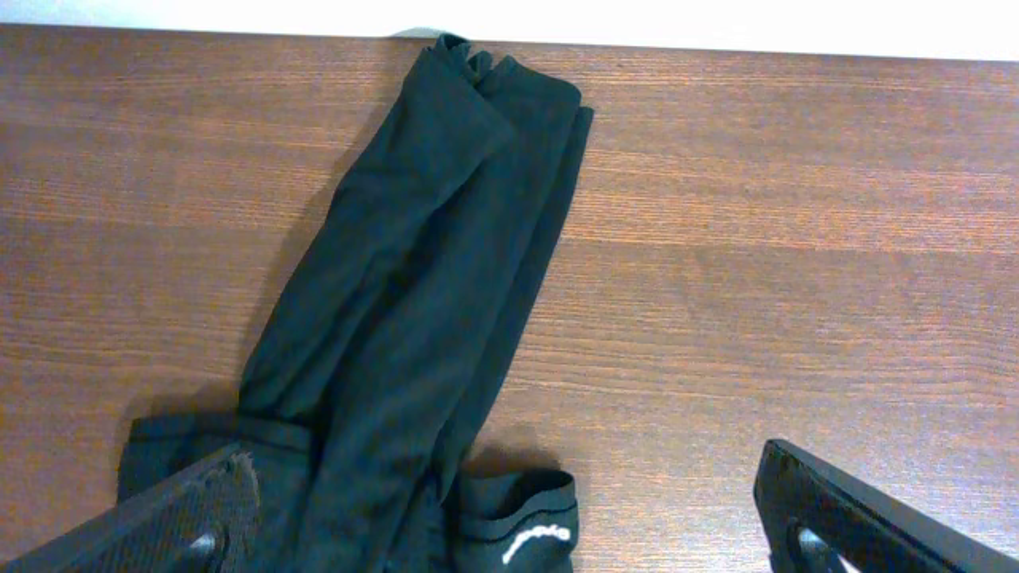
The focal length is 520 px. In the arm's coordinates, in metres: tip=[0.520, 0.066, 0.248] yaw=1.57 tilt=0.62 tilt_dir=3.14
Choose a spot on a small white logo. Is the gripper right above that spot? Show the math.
Small white logo: pixel (558, 532)
Going straight down, the gripper lands at: (508, 399)
Offset right in the image ≈ 0.032 m
Offset up in the image ≈ -0.081 m
Image right, in the arm's axes = (cos(yaw), sin(yaw)) = (cos(1.57), sin(1.57)) = (0.001, 1.000)
Image up, in the arm's axes = (-sin(yaw), cos(yaw)) = (-1.000, 0.001)
Move = offset right × image right + offset up × image up = 0.032 × (0.001, 1.000) + (-0.081) × (-1.000, 0.001) = (0.081, 0.032) m
Goal = tip + move = (0.520, 0.066) + (0.081, 0.032) = (0.601, 0.098) m
Distance to move = √(0.081² + 0.032²) = 0.087 m
Lined up (within 0.02 m)? 0.087 ≥ 0.02, so no
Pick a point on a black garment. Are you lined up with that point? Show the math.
Black garment: pixel (376, 368)
Going straight down, the gripper lands at: (508, 399)
Offset right in the image ≈ -0.084 m
Offset up in the image ≈ 0.020 m
Image right, in the arm's axes = (cos(yaw), sin(yaw)) = (cos(1.57), sin(1.57)) = (0.001, 1.000)
Image up, in the arm's axes = (-sin(yaw), cos(yaw)) = (-1.000, 0.001)
Move = offset right × image right + offset up × image up = -0.084 × (0.001, 1.000) + 0.020 × (-1.000, 0.001) = (-0.020, -0.084) m
Goal = tip + move = (0.520, 0.066) + (-0.020, -0.084) = (0.500, -0.018) m
Distance to move = √((-0.020)² + (-0.084)²) = 0.086 m
Lined up (within 0.02 m)? 0.086 ≥ 0.02, so no
